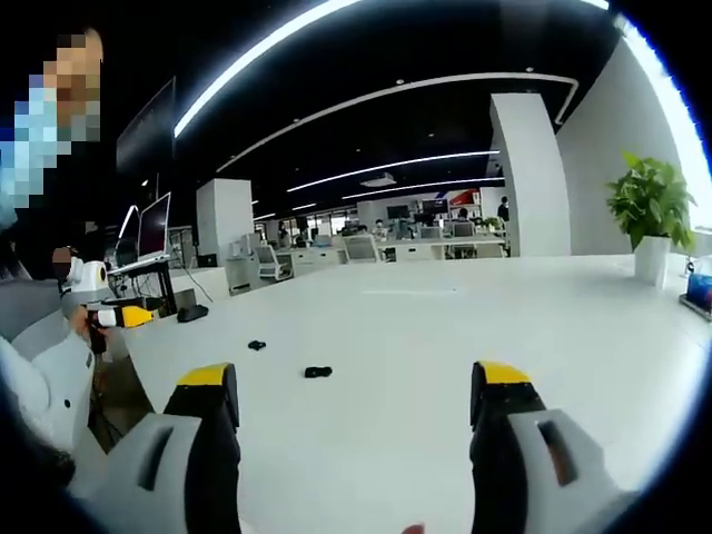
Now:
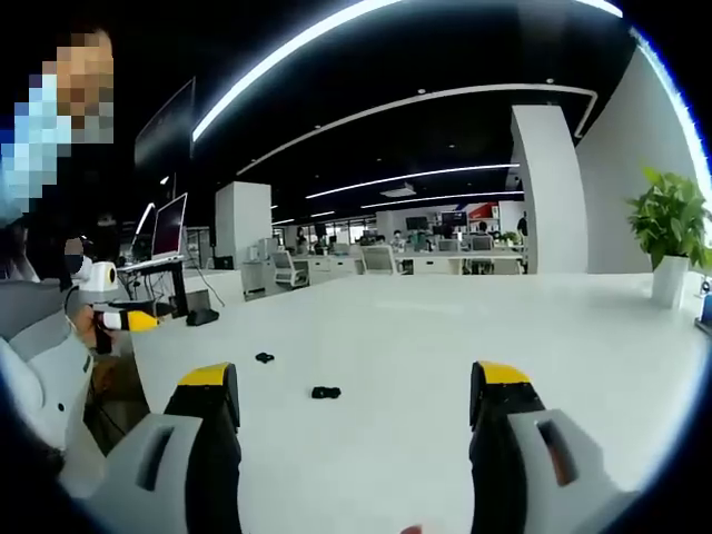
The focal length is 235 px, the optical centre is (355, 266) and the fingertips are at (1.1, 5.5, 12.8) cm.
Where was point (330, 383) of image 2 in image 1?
[322, 364]
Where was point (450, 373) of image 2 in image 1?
[441, 357]
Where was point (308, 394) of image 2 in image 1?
[301, 375]
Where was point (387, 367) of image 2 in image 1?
[377, 350]
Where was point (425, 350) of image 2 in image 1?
[414, 334]
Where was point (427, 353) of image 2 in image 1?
[416, 336]
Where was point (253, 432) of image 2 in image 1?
[248, 421]
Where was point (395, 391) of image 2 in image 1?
[386, 371]
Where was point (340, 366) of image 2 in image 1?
[332, 350]
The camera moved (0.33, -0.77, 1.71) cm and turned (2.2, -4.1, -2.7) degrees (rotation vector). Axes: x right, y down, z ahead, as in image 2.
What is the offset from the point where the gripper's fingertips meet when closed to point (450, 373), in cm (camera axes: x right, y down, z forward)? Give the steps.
In image 1: (441, 357)
Lens distortion: too large to triangulate
Depth ≈ 27.0 cm
Right of the camera ≈ 12.6 cm
Down from the camera ≈ 14.2 cm
From the fingertips = (right, down, depth) − fingertips = (12.6, 14.2, 27.0) − (1.1, 5.5, 12.8) = (11.5, 8.7, 14.2) cm
Between the fingers? no
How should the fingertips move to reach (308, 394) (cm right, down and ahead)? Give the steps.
In image 1: (301, 375)
Lens distortion: too large to triangulate
Depth ≈ 25.0 cm
Right of the camera ≈ -5.6 cm
Down from the camera ≈ 15.5 cm
From the fingertips = (right, down, depth) − fingertips = (-5.6, 15.5, 25.0) − (1.1, 5.5, 12.8) = (-6.7, 10.0, 12.2) cm
Between the fingers? no
